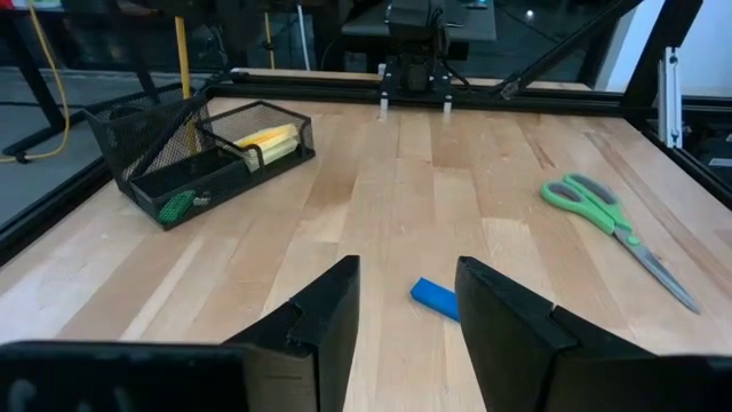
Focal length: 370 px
pixel (612, 119) distance to camera: 23.9in.
pixel (95, 176) distance to camera: 16.3in.
pixel (609, 258) distance to camera: 13.5in.
pixel (360, 341) distance to camera: 10.6in.
pixel (550, 367) distance to camera: 2.2in.
pixel (671, 117) distance to camera: 21.1in.
pixel (414, 319) camera depth: 11.2in.
estimated 3D distance, pixel (612, 119) to pixel (550, 367): 27.2in.
